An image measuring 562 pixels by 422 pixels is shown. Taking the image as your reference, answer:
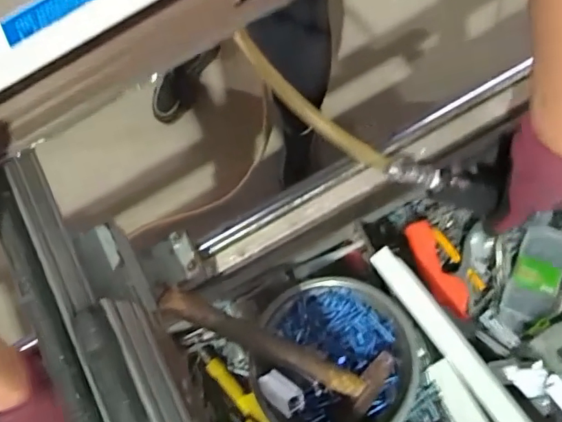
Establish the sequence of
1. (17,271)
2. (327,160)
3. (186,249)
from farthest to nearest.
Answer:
(327,160)
(186,249)
(17,271)

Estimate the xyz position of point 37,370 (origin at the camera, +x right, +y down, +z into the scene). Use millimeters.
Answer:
(-210, 138, 423)

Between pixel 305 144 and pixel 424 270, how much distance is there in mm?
600

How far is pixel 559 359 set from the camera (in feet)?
1.922

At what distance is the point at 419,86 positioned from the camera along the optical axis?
1.279 metres

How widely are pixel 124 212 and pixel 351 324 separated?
816 mm

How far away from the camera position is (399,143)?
1.645 feet

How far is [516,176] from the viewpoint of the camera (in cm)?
48.1

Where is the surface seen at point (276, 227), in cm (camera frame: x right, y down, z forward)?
(-0.4, 1.8, 52.0)

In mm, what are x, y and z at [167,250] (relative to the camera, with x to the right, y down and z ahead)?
(-110, 40, 485)

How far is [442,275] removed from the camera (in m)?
0.648

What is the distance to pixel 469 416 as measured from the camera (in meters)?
0.547

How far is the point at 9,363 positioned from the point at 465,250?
534 millimetres

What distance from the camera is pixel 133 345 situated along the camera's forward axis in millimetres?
382

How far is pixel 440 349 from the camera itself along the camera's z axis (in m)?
0.564

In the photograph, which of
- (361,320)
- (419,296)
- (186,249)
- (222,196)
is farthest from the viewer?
(222,196)

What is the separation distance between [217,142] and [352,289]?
0.779 metres

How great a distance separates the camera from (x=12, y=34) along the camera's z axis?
13.90 inches

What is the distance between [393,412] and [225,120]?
0.926m

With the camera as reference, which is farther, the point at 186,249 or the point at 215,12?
the point at 186,249

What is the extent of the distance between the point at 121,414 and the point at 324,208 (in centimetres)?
28.0

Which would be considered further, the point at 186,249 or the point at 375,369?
the point at 375,369

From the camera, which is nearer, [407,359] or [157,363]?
[157,363]
